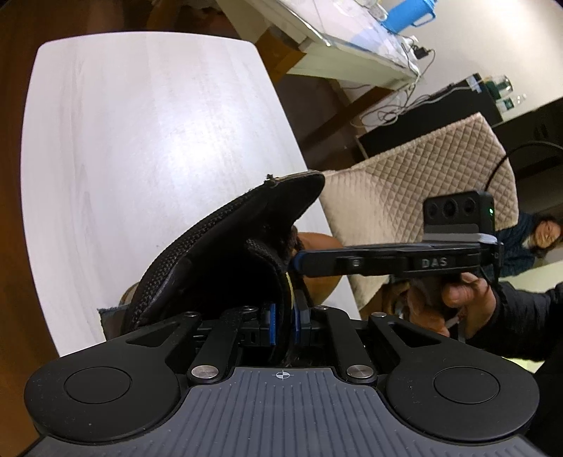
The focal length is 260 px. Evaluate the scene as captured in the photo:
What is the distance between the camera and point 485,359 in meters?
0.049

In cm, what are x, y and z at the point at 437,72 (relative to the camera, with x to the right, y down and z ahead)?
(89.3, -89.0, 107.9)

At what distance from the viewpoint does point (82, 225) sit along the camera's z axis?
0.659 ft

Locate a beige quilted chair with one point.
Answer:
(404, 175)

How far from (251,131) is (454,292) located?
31.7 centimetres

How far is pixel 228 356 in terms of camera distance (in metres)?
0.066

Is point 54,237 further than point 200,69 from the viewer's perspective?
No

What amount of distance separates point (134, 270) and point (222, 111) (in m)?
0.237

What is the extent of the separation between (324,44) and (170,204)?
45.2cm

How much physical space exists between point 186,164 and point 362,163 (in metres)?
0.776

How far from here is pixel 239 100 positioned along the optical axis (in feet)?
1.167

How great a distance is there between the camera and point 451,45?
3.181 ft

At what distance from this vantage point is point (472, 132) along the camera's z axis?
66.9cm

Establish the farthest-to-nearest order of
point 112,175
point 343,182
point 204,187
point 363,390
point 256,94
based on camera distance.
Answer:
point 343,182, point 256,94, point 204,187, point 112,175, point 363,390

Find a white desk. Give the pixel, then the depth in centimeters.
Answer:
(352, 52), 53.5 centimeters

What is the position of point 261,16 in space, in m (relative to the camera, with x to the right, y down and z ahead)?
(-0.036, -0.475, 0.439)

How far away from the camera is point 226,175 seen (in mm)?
314

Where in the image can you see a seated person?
(542, 235)

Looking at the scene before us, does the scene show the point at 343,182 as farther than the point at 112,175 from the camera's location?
Yes

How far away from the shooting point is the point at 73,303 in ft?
0.596
